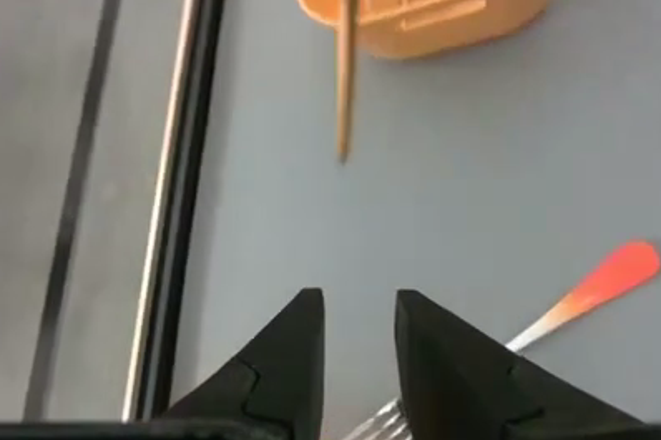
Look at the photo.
- you're the gripper. is the orange-handled fork at (588, 294) less than 17 cm from your fingertips?
= No.
